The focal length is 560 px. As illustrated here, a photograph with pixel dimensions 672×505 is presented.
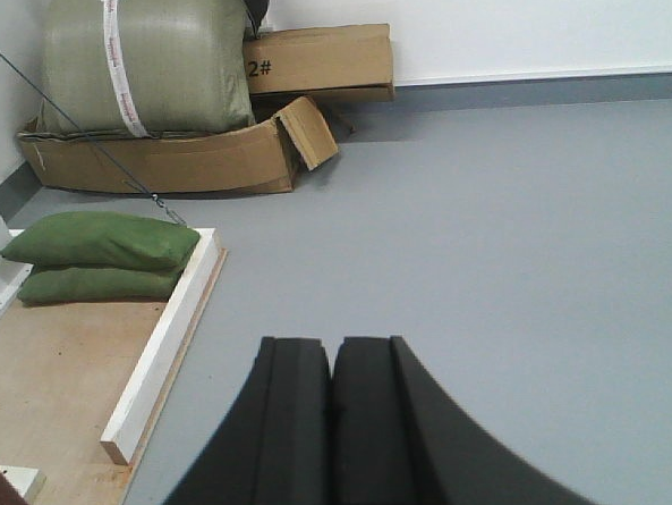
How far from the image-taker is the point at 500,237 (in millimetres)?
1550

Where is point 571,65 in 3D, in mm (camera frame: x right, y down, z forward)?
(852, -678, 2019)

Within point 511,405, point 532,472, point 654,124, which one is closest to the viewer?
point 532,472

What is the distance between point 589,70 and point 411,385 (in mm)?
2214

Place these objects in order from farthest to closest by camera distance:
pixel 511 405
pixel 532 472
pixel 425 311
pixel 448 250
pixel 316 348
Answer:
pixel 448 250, pixel 425 311, pixel 511 405, pixel 316 348, pixel 532 472

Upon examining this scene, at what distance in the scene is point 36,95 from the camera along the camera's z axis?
78.20 inches

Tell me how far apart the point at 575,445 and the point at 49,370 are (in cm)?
114.6

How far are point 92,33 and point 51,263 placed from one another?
26.69 inches

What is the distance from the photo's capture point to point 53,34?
63.69 inches

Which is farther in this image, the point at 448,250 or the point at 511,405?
the point at 448,250

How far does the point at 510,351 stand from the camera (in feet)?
4.086

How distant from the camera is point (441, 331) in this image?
51.56 inches

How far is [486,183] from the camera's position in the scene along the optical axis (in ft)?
5.774

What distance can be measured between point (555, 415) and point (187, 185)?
1.285 metres

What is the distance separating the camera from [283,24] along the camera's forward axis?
6.744 ft

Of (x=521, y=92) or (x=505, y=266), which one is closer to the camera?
(x=505, y=266)

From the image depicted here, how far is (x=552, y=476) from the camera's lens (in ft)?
3.128

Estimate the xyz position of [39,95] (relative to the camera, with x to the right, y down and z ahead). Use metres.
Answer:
(-1.066, -0.563, 1.994)

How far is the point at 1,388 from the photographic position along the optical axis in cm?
129.9

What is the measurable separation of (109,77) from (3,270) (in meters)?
0.616

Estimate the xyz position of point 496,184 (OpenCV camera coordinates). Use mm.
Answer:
(502, -213, 1748)

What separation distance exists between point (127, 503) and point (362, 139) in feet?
4.720

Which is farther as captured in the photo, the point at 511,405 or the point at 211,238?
the point at 211,238
